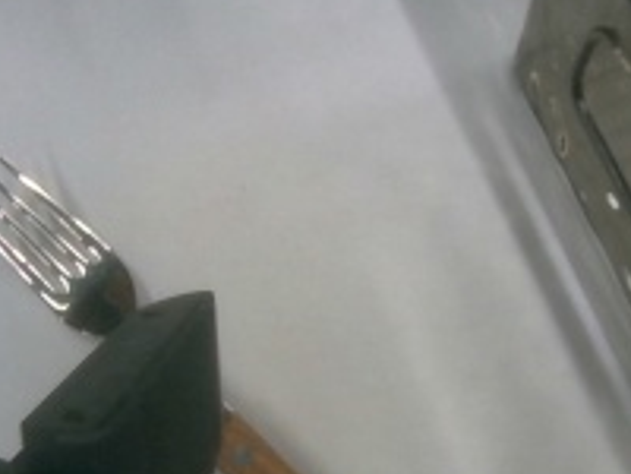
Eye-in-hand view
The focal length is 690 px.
Query: I want to know how far the spot at pixel (225, 99) is from the camera.
Result: 9.2 inches
Query: The spot at pixel (399, 127) nearer to the lens than the spot at pixel (607, 99)?
Result: No
Query: Tell me the distance between the camera and the fork located at (70, 279).
Result: 8.5 inches
Query: hey which is further back, the spot at pixel (323, 380) or the spot at pixel (329, 90)
Result: The spot at pixel (329, 90)
Query: How far is the fork located at (70, 279) away from the spot at pixel (89, 380)?
Result: 5.8 inches
Query: Given 2 inches, is the spot at pixel (89, 380) nearer the camera than that?
Result: No
Query: how far is the spot at pixel (607, 99) from the spot at pixel (399, 127) in real life
Result: 2.6 inches
